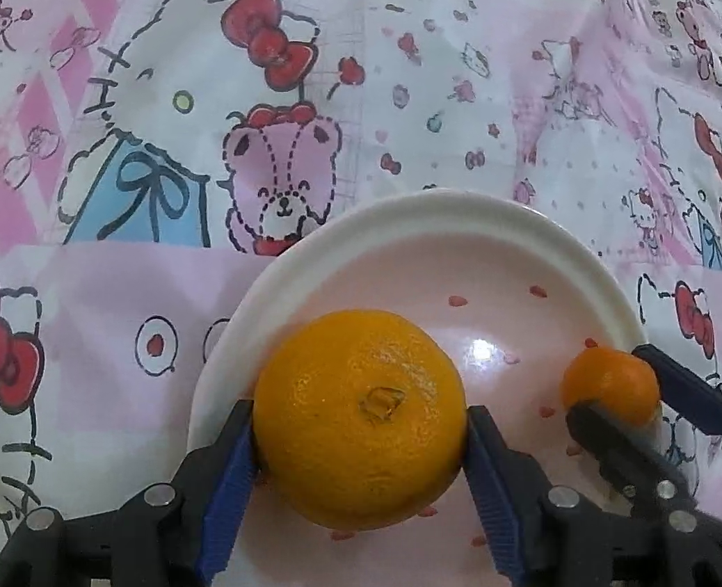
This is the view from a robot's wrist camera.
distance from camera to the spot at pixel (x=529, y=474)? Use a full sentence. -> The spot at pixel (x=529, y=474) is at a depth of 8.3 cm.
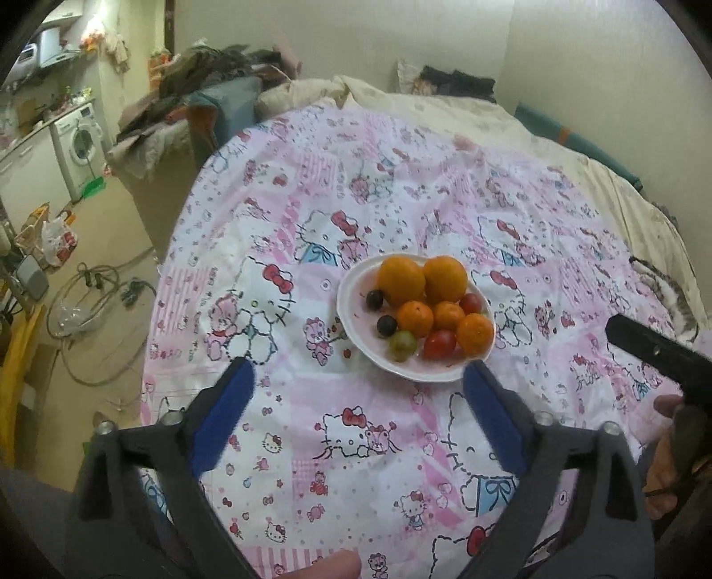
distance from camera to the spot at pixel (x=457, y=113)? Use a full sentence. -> The spot at pixel (x=457, y=113) is at a depth of 105.6 cm.
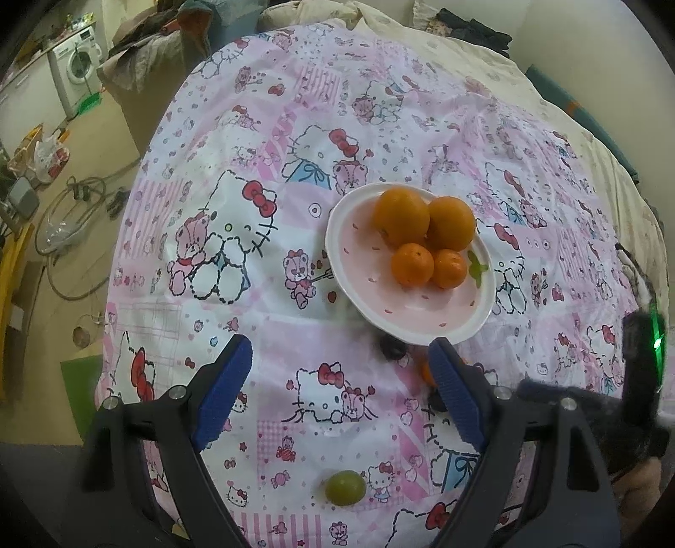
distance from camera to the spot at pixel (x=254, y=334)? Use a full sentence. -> The spot at pixel (x=254, y=334) is at a depth of 19.7 cm.
